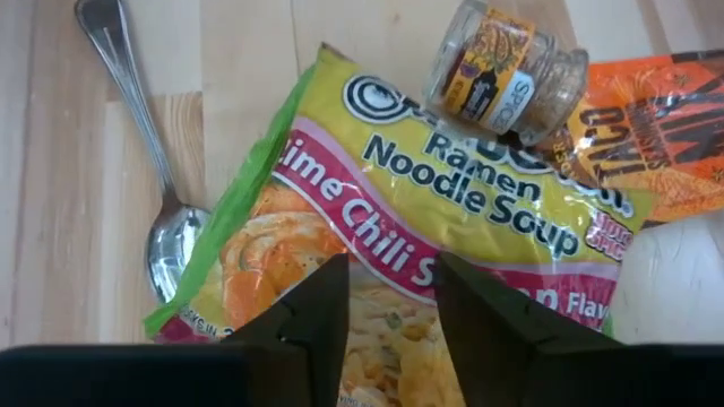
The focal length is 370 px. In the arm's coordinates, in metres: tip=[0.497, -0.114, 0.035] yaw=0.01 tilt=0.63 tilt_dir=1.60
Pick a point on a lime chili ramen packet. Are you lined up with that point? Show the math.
Lime chili ramen packet: at (430, 227)
Spot straight below the gripper: (398, 270)
Error right in the picture ≈ 0.010 m
Error up in the picture ≈ 0.012 m
Picture right, in the arm's axes = (cos(yaw), sin(yaw)) = (cos(0.01), sin(0.01)) = (1.000, 0.010)
Picture up, in the arm's axes = (-sin(yaw), cos(yaw)) = (-0.010, 1.000)
Move = error right × picture right + error up × picture up = 0.010 × (1.000, 0.010) + 0.012 × (-0.010, 1.000) = (0.010, 0.012) m
New position = tip + move = (0.497, -0.114) + (0.010, 0.012) = (0.507, -0.102) m
Length of the move = √(0.010² + 0.012²) = 0.016 m
Lined up (within 0.02 m)? 0.016 < 0.02, so yes
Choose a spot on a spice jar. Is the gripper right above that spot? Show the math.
Spice jar: at (506, 70)
Spot straight below the gripper: (398, 270)
Error right in the picture ≈ 0.041 m
Error up in the picture ≈ 0.069 m
Picture right, in the arm's axes = (cos(yaw), sin(yaw)) = (cos(0.01), sin(0.01)) = (1.000, 0.010)
Picture up, in the arm's axes = (-sin(yaw), cos(yaw)) = (-0.010, 1.000)
Move = error right × picture right + error up × picture up = 0.041 × (1.000, 0.010) + 0.069 × (-0.010, 1.000) = (0.040, 0.069) m
New position = tip + move = (0.497, -0.114) + (0.040, 0.069) = (0.537, -0.045) m
Length of the move = √(0.040² + 0.069²) = 0.080 m
Lined up (within 0.02 m)? 0.080 ≥ 0.02, so no
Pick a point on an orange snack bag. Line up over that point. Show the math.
Orange snack bag: at (656, 136)
Spot straight below the gripper: (398, 270)
Error right in the picture ≈ 0.112 m
Error up in the picture ≈ 0.057 m
Picture right, in the arm's axes = (cos(yaw), sin(yaw)) = (cos(0.01), sin(0.01)) = (1.000, 0.010)
Picture up, in the arm's axes = (-sin(yaw), cos(yaw)) = (-0.010, 1.000)
Move = error right × picture right + error up × picture up = 0.112 × (1.000, 0.010) + 0.057 × (-0.010, 1.000) = (0.111, 0.058) m
New position = tip + move = (0.497, -0.114) + (0.111, 0.058) = (0.608, -0.056) m
Length of the move = √(0.111² + 0.058²) = 0.125 m
Lined up before the move (within 0.02 m)? 0.125 ≥ 0.02, so no
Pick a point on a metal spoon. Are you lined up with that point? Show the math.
Metal spoon: at (175, 244)
Spot straight below the gripper: (398, 270)
Error right in the picture ≈ -0.084 m
Error up in the picture ≈ 0.014 m
Picture right, in the arm's axes = (cos(yaw), sin(yaw)) = (cos(0.01), sin(0.01)) = (1.000, 0.010)
Picture up, in the arm's axes = (-sin(yaw), cos(yaw)) = (-0.010, 1.000)
Move = error right × picture right + error up × picture up = -0.084 × (1.000, 0.010) + 0.014 × (-0.010, 1.000) = (-0.084, 0.013) m
New position = tip + move = (0.497, -0.114) + (-0.084, 0.013) = (0.413, -0.101) m
Length of the move = √((-0.084)² + 0.013²) = 0.085 m
Lined up (within 0.02 m)? 0.085 ≥ 0.02, so no
